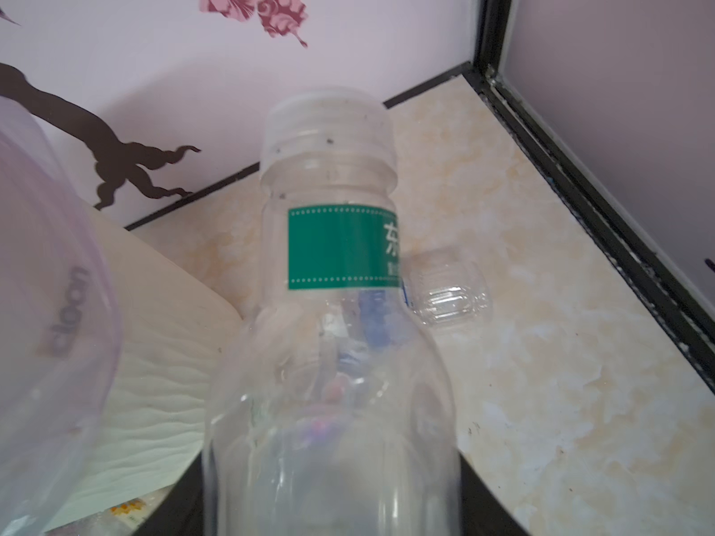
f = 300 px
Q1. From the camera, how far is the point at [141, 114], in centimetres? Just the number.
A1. 41.4

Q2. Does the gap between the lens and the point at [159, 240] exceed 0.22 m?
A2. Yes.

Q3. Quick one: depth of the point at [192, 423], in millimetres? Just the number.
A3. 273

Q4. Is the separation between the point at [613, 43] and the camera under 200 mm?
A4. No.

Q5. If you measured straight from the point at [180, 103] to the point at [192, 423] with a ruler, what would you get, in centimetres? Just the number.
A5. 41.3

